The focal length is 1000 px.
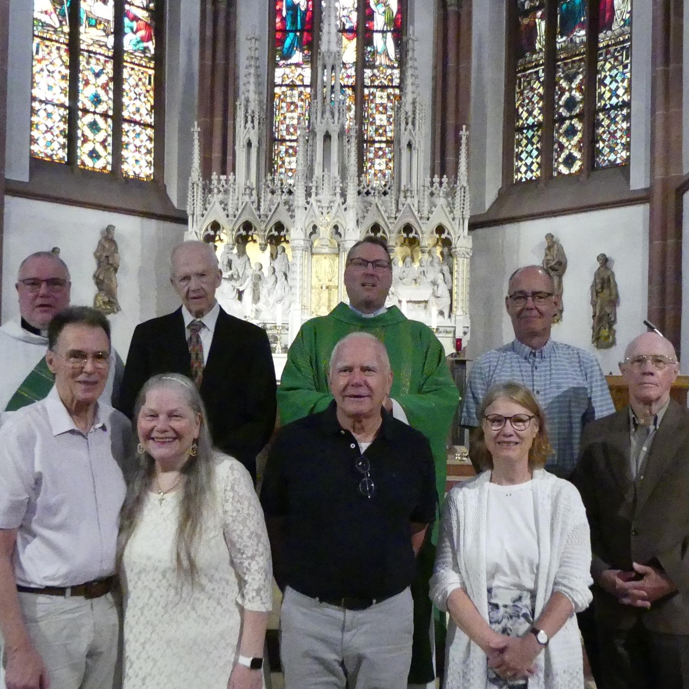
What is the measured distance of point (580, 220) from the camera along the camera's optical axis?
1256 centimetres

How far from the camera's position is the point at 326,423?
8.32 feet

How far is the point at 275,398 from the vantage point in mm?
3160

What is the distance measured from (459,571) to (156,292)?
11.4 metres

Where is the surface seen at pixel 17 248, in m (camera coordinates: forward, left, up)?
(12.38, 4.01, 1.17)

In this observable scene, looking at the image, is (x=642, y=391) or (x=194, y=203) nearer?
(x=642, y=391)

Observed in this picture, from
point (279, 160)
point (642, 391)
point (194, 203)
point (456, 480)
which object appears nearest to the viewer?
point (642, 391)

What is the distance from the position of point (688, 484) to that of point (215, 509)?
131 cm

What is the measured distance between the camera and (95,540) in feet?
7.67

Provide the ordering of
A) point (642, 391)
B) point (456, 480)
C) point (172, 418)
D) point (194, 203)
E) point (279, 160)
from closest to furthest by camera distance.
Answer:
point (172, 418) → point (642, 391) → point (456, 480) → point (194, 203) → point (279, 160)

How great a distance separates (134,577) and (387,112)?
12383 millimetres

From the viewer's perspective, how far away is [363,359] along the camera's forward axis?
244cm

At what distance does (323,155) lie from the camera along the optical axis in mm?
11524

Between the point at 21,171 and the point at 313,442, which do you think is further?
the point at 21,171

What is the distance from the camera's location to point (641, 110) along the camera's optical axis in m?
12.1

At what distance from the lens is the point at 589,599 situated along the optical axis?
2.45 meters

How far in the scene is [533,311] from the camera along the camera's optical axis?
10.1 feet

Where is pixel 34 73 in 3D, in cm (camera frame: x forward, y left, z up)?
(1290, 393, 343)

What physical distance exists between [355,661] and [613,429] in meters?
1.01

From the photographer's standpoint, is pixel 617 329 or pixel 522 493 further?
pixel 617 329

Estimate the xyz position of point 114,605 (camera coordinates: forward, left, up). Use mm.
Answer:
(2412, 562, -637)

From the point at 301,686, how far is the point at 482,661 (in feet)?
1.49

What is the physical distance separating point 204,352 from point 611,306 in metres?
9.58
